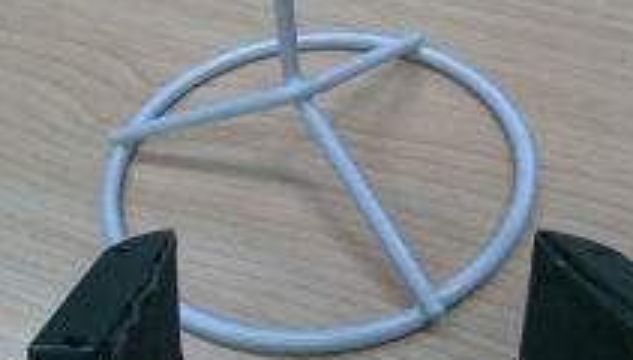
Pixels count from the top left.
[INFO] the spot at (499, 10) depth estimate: 26.5 cm.
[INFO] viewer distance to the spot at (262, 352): 16.8 cm.
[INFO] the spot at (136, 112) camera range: 24.2 cm.
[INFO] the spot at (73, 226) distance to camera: 20.5 cm.
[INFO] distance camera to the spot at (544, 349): 9.8 cm.
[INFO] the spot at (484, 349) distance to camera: 16.4 cm.
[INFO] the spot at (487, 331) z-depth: 16.7 cm.
